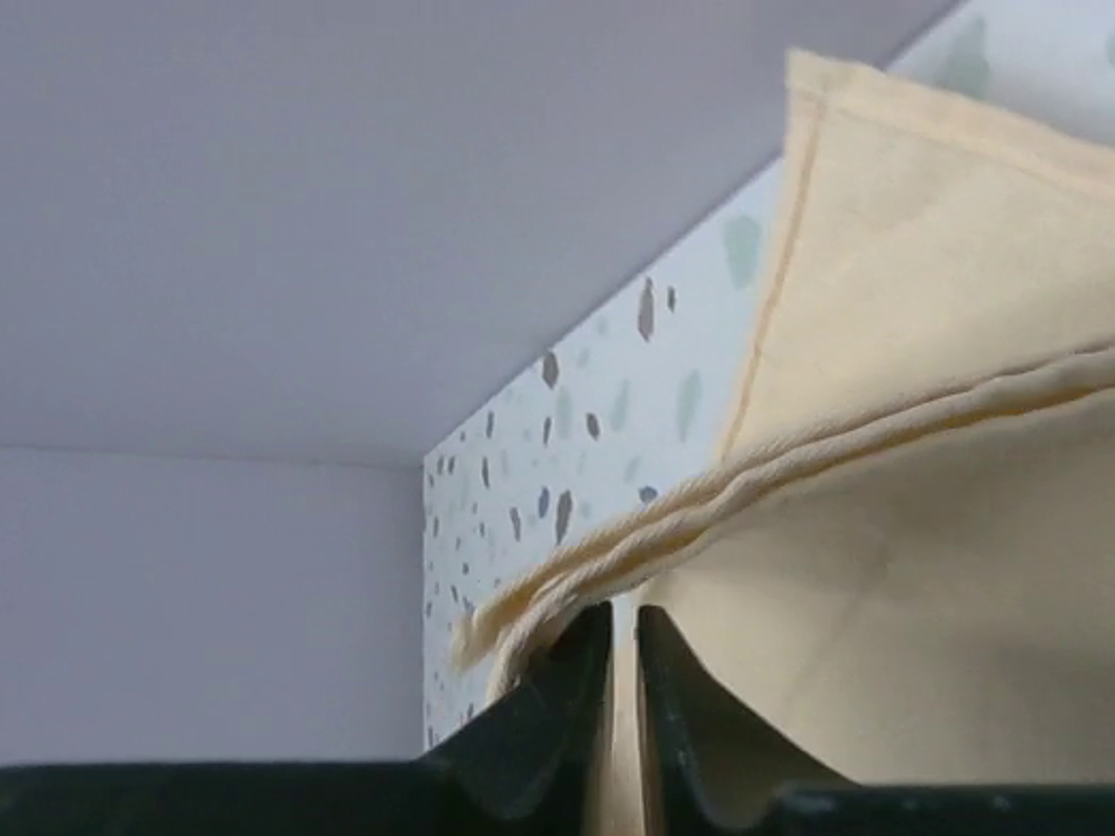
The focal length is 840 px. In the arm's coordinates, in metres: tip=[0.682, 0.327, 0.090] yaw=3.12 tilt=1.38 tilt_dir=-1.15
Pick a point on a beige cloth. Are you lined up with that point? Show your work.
Beige cloth: pixel (986, 544)
Spot straight below the gripper: (872, 637)
Gap right in the image ~ 0.033 m
Gap up in the image ~ 0.013 m
Image right, in the arm's axes = (cos(yaw), sin(yaw)) = (cos(3.12), sin(3.12)) = (-1.000, 0.022)
Image up, in the arm's axes = (-sin(yaw), cos(yaw)) = (-0.022, -1.000)
Move = gap right * image right + gap up * image up = 0.033 * (-1.000, 0.022) + 0.013 * (-0.022, -1.000) = (-0.033, -0.012) m
Goal = tip + move = (0.682, 0.327) + (-0.033, -0.012) = (0.649, 0.315) m
Length of the move = sqrt((-0.033)**2 + (-0.012)**2) = 0.035 m
Lined up (within 0.02 m)? 0.035 >= 0.02, so no
